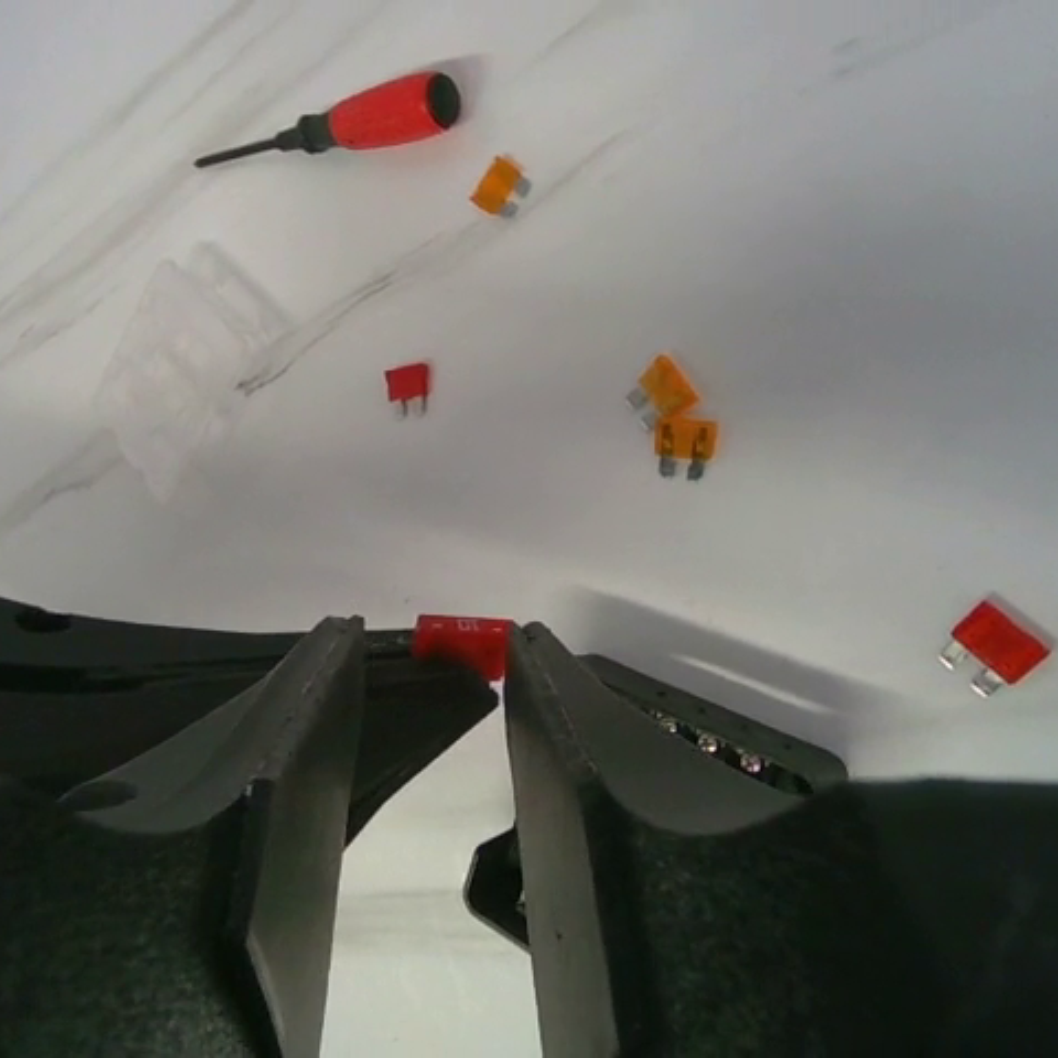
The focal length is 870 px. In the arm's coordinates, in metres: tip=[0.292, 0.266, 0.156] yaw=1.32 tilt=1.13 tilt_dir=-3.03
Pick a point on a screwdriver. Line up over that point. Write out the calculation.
Screwdriver: pixel (411, 109)
Where the gripper would land: (713, 642)
Error right in the image ≈ -0.095 m
Error up in the image ≈ 0.196 m
Image right, in the arm's axes = (cos(yaw), sin(yaw)) = (cos(1.32), sin(1.32)) = (0.248, 0.969)
Image up, in the arm's axes = (-sin(yaw), cos(yaw)) = (-0.969, 0.248)
Move = error right × image right + error up × image up = -0.095 × (0.248, 0.969) + 0.196 × (-0.969, 0.248) = (-0.213, -0.043) m
New position = tip + move = (0.292, 0.266) + (-0.213, -0.043) = (0.079, 0.223) m
Distance to move = √((-0.213)² + (-0.043)²) = 0.217 m
Lined up before moving (within 0.02 m)? 0.217 ≥ 0.02, so no
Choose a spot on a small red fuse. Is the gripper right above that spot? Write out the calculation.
Small red fuse: pixel (411, 384)
Where the gripper would land: (713, 642)
Error right in the image ≈ -0.112 m
Error up in the image ≈ 0.099 m
Image right, in the arm's axes = (cos(yaw), sin(yaw)) = (cos(1.32), sin(1.32)) = (0.248, 0.969)
Image up, in the arm's axes = (-sin(yaw), cos(yaw)) = (-0.969, 0.248)
Move = error right × image right + error up × image up = -0.112 × (0.248, 0.969) + 0.099 × (-0.969, 0.248) = (-0.124, -0.084) m
New position = tip + move = (0.292, 0.266) + (-0.124, -0.084) = (0.168, 0.182) m
Distance to move = √((-0.124)² + (-0.084)²) = 0.150 m
Lined up (within 0.02 m)? 0.150 ≥ 0.02, so no
